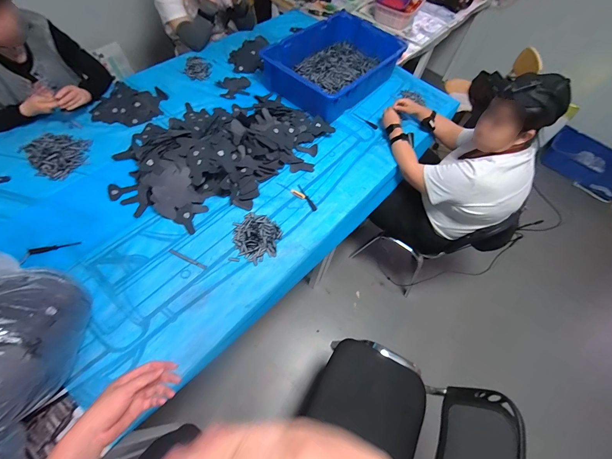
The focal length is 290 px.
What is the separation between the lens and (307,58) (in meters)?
1.497

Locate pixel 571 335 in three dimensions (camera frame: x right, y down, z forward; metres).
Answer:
(1.406, 0.561, 1.499)

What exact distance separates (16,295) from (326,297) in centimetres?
126.5

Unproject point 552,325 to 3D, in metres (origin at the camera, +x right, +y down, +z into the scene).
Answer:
(1.381, 0.540, 1.583)

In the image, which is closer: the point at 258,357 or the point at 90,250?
the point at 90,250

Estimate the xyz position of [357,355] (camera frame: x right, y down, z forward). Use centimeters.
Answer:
(19.7, 48.0, 109.5)

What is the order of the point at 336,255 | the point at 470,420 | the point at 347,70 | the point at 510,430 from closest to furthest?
the point at 510,430 → the point at 470,420 → the point at 347,70 → the point at 336,255

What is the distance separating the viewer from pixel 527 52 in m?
1.855

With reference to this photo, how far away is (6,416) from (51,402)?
0.174m

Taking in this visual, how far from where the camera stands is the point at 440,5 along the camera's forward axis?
2053 mm

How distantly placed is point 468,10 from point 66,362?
285.8cm

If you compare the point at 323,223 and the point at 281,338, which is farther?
the point at 281,338

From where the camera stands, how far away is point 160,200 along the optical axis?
3.202ft

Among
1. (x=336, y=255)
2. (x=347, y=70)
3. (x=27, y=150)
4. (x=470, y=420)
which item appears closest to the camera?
(x=470, y=420)

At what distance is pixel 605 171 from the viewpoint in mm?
1974

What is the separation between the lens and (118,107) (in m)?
1.271

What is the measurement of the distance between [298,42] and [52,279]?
139.0 centimetres

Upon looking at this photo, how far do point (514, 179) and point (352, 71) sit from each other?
0.931 meters

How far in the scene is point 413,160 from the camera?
3.901 ft

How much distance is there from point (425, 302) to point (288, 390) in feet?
2.650

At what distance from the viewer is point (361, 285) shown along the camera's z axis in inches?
65.15

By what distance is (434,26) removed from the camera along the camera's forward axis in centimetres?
185.3

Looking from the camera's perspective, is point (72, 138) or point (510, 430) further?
point (72, 138)
